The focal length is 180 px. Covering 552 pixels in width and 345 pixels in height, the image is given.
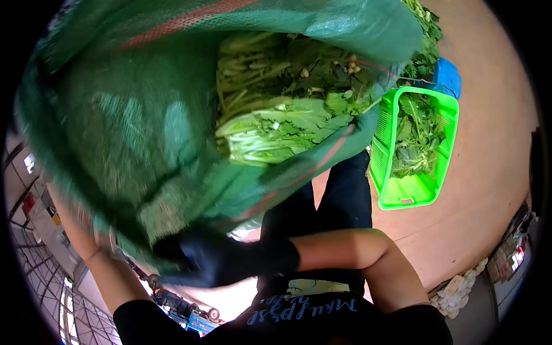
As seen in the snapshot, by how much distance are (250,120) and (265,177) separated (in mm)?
218

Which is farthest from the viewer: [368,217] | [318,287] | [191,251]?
[368,217]

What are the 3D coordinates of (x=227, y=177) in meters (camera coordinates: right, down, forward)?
(-0.111, 0.012, 0.413)

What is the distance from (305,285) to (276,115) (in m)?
0.42

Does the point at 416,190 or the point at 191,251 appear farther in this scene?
the point at 416,190

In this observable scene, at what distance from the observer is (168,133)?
0.20 meters

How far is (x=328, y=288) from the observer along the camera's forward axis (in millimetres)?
287

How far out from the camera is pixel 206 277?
0.14 metres

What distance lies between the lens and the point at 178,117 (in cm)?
21.0

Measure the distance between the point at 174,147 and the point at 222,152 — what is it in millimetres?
282

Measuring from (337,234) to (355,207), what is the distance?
0.37m

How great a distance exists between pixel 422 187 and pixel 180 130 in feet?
4.49

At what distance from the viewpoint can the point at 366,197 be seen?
1.947 ft

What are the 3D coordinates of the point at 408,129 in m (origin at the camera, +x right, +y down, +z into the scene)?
(0.752, -0.243, 0.757)

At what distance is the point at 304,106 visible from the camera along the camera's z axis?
463 mm

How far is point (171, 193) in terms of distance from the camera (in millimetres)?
209

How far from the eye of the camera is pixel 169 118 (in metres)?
0.20

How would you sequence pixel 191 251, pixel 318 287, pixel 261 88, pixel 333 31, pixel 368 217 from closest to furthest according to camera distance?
pixel 191 251 → pixel 333 31 → pixel 318 287 → pixel 261 88 → pixel 368 217

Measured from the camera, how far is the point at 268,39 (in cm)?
31.7

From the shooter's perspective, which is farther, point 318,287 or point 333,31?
point 318,287

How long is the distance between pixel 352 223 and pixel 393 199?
0.69m

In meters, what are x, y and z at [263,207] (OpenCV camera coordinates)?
(-0.018, 0.058, 0.297)

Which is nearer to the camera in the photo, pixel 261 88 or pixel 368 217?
pixel 261 88
